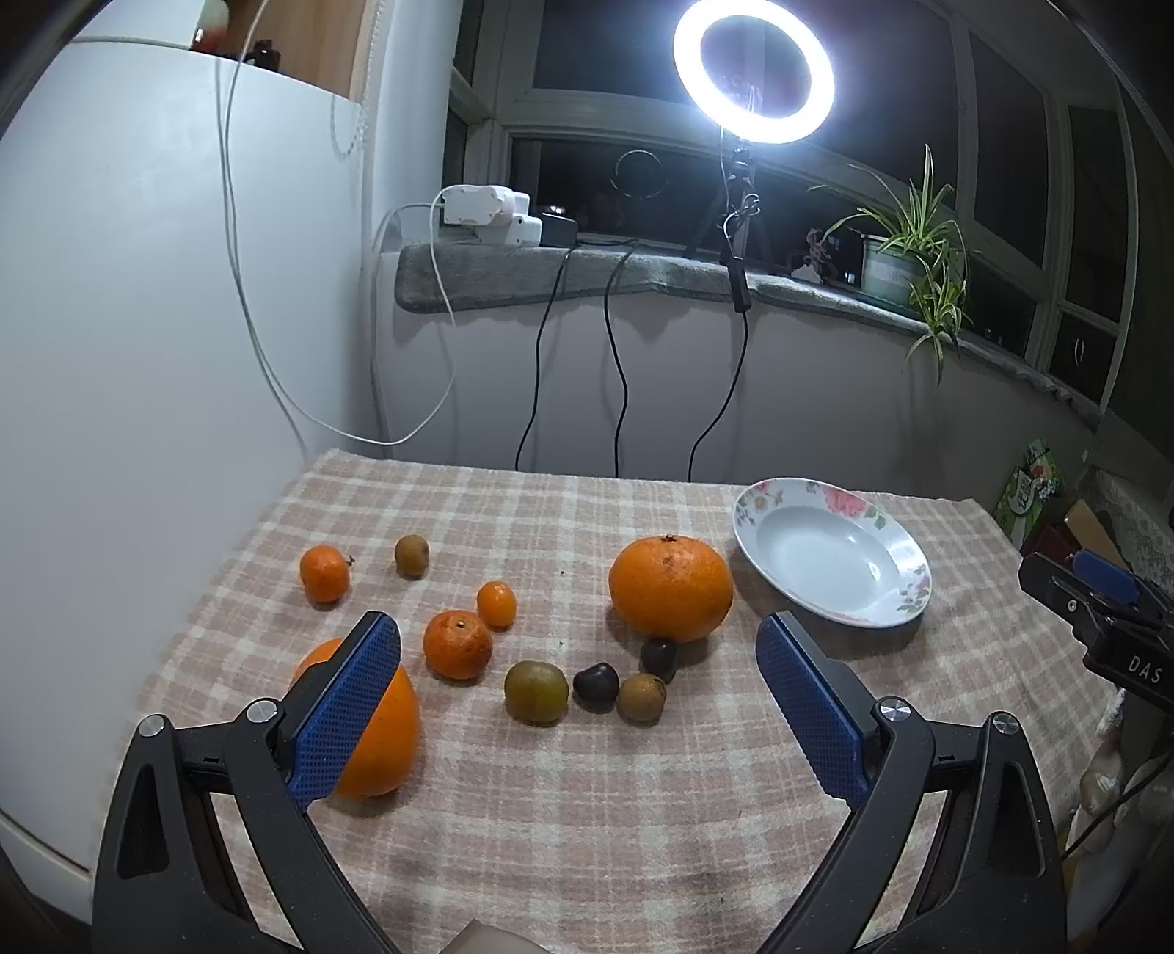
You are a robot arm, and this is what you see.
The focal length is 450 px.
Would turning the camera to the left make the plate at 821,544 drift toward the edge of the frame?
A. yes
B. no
A

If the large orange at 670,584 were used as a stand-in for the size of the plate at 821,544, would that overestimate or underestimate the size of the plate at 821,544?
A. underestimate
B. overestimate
A

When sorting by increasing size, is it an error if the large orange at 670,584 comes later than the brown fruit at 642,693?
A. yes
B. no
B

